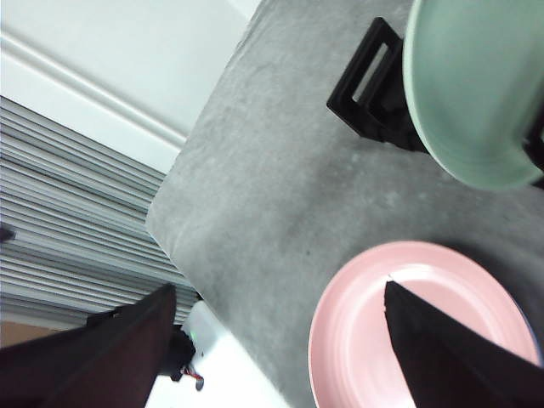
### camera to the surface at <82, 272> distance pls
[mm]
Looks like 1527mm.

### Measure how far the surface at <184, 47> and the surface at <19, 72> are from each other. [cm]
55.0cm

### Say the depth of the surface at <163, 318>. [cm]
Maybe 11.2cm.

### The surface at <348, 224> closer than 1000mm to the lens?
yes

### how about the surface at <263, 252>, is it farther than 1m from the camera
no

